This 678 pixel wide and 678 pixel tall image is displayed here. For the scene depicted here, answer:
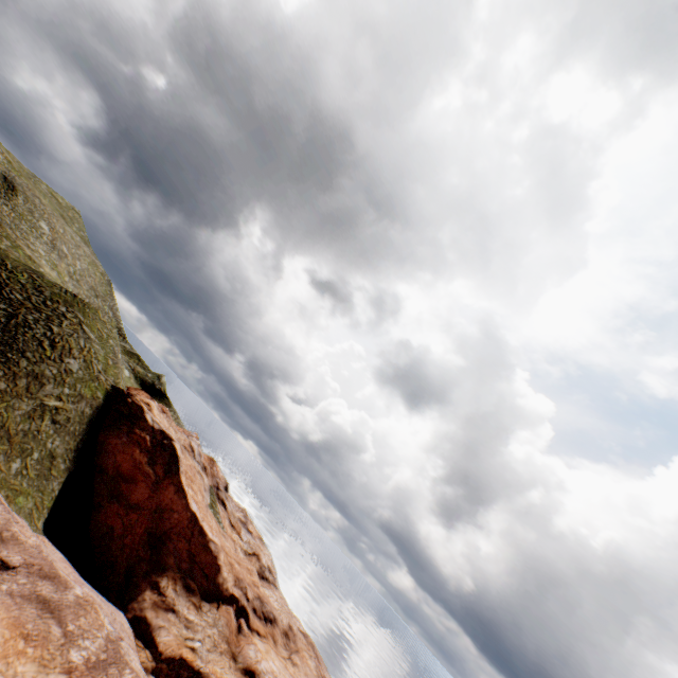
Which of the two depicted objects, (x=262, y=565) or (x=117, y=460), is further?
(x=262, y=565)

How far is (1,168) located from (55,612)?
67460 mm

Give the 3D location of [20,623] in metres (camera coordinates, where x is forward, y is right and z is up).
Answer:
(16.45, -15.45, -13.81)

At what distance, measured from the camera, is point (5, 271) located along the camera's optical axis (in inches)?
1305

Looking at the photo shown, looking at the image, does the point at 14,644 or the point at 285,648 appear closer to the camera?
the point at 14,644

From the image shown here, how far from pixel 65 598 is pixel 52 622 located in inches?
59.6

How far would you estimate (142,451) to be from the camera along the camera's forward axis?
34.9 metres

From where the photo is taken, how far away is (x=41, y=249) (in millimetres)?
50969

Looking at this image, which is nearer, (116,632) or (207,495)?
(116,632)

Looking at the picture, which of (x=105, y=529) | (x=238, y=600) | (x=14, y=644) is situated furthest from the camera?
(x=238, y=600)

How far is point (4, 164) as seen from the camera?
55.9 metres

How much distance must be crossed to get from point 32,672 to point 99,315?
113 ft

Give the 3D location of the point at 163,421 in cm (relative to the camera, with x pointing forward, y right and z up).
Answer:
(4253, -2200, -1030)

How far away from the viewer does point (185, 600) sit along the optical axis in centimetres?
3133

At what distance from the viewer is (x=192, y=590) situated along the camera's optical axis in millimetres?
32594

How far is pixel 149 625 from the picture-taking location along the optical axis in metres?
27.2

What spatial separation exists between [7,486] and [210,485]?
28.3 m

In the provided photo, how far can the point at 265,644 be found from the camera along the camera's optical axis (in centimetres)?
3584

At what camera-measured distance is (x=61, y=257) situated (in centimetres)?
5609

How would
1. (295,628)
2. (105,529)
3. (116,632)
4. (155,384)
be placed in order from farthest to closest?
(155,384), (295,628), (105,529), (116,632)

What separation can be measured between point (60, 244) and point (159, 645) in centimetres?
6072

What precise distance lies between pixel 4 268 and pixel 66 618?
107 feet

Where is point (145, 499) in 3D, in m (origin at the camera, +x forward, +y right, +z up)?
(32.44, -18.50, -15.36)
